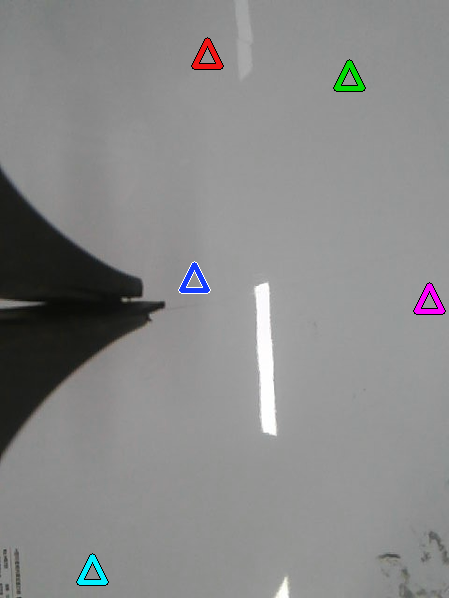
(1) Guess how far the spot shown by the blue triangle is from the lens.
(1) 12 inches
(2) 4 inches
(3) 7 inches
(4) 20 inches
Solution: (1) 12 inches
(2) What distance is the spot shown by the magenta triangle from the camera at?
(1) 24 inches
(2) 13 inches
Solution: (2) 13 inches
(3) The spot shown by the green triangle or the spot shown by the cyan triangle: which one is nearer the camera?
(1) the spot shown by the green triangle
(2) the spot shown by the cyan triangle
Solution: (2) the spot shown by the cyan triangle
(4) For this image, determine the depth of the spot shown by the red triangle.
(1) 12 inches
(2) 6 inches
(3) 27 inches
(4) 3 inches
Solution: (1) 12 inches
